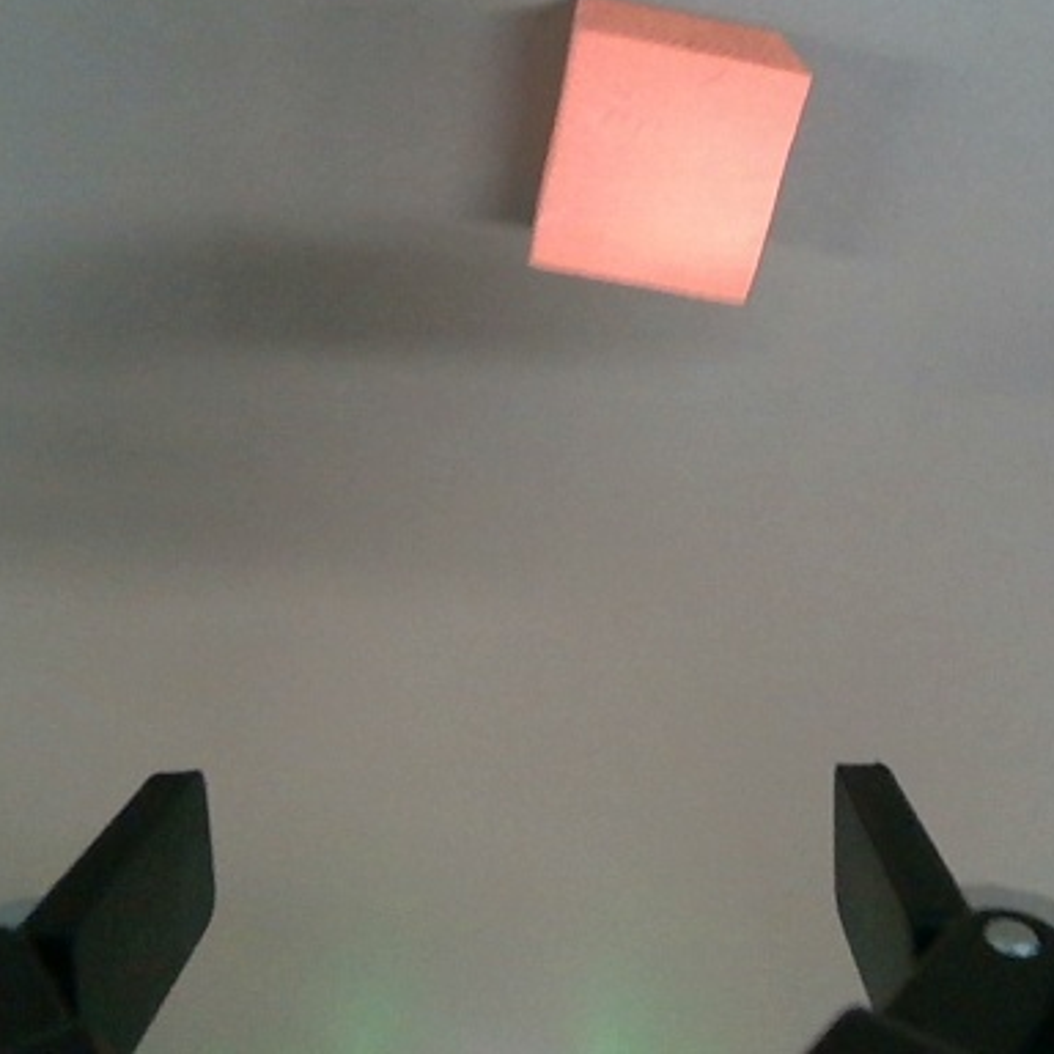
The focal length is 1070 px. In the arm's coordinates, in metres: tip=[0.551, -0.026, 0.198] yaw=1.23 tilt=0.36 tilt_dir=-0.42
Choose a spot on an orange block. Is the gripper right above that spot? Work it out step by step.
Orange block: pixel (682, 105)
Going straight down, the gripper lands at: (572, 298)
Gap right in the image ≈ 0.030 m
Gap up in the image ≈ 0.073 m
Image right, in the arm's axes = (cos(yaw), sin(yaw)) = (cos(1.23), sin(1.23)) = (0.334, 0.942)
Image up, in the arm's axes = (-sin(yaw), cos(yaw)) = (-0.942, 0.334)
Move = gap right × image right + gap up × image up = 0.030 × (0.334, 0.942) + 0.073 × (-0.942, 0.334) = (-0.059, 0.053) m
New position = tip + move = (0.551, -0.026) + (-0.059, 0.053) = (0.492, 0.027) m
Length of the move = √((-0.059)² + 0.053²) = 0.079 m
Lined up (within 0.02 m)? 0.079 ≥ 0.02, so no
